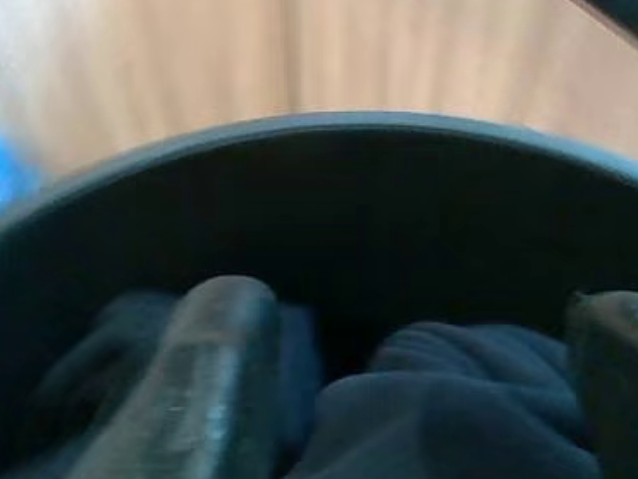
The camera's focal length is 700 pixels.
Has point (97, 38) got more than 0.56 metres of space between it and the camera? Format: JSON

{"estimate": true}

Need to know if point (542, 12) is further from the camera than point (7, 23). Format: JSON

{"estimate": false}

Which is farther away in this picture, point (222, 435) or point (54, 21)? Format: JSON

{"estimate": "point (54, 21)"}

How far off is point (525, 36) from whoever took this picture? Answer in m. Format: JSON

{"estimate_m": 0.688}

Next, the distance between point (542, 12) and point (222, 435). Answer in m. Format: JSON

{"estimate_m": 0.667}

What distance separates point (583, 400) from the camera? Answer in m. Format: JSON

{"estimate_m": 0.092}

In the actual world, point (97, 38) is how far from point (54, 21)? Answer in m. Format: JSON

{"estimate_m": 0.066}

